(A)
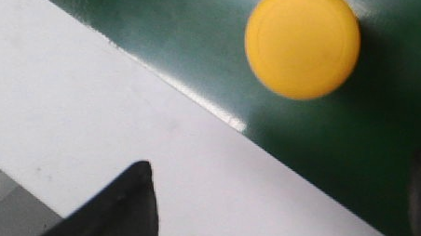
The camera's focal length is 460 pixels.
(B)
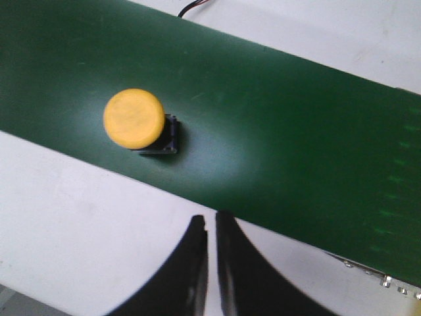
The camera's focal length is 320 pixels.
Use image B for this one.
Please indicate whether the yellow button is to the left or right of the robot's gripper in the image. Left.
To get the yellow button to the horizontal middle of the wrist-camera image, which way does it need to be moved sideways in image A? Left.
